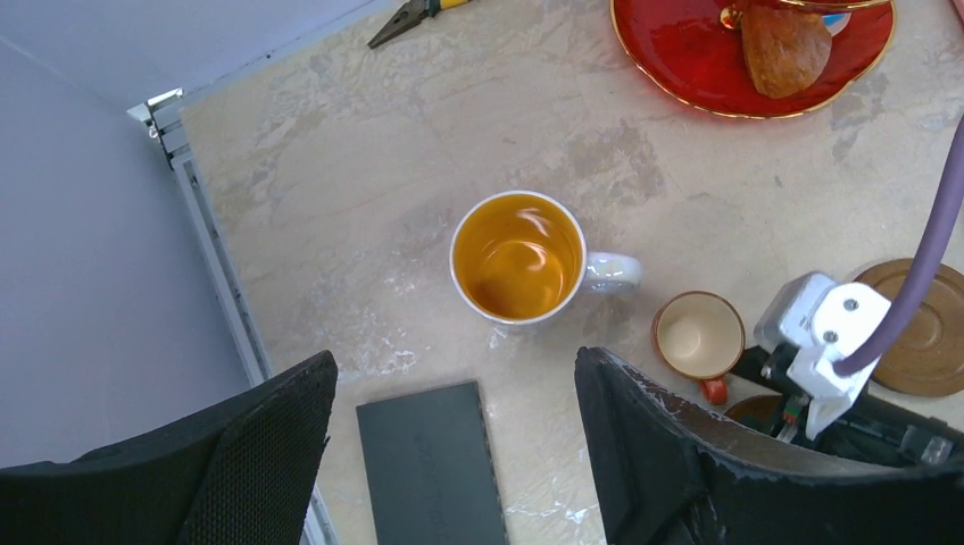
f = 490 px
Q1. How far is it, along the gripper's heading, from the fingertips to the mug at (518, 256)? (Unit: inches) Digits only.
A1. 8.6

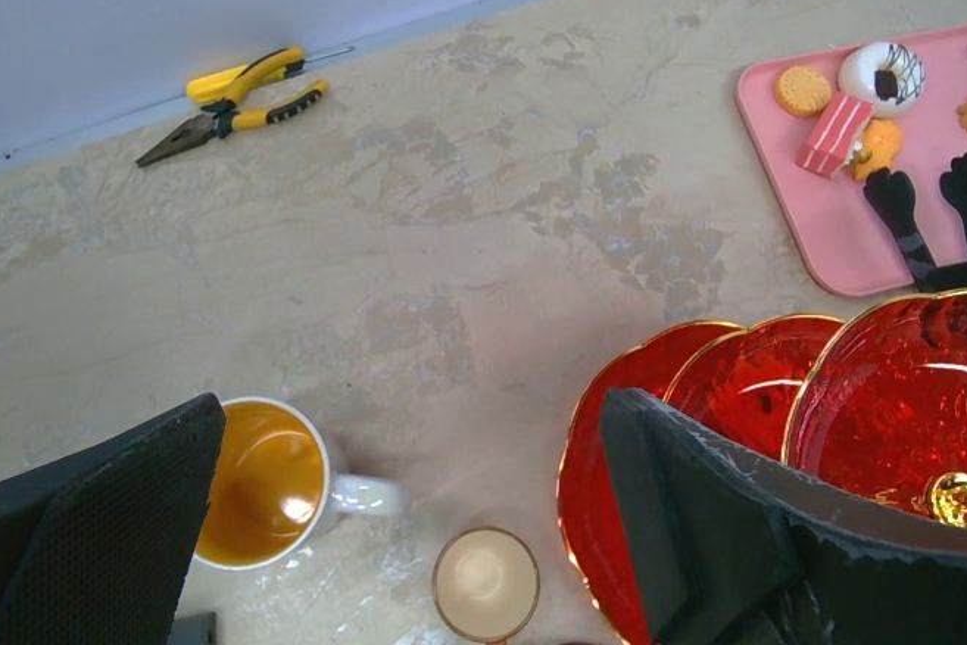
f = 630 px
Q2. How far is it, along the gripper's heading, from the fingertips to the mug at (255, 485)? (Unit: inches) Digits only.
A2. 4.4

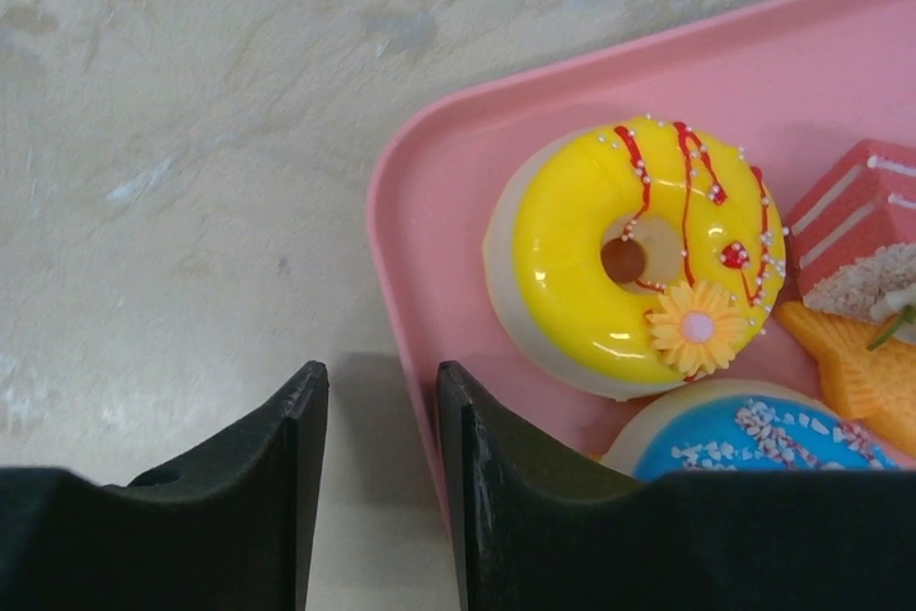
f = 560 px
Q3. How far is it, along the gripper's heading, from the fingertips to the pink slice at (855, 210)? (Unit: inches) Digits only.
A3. 0.5

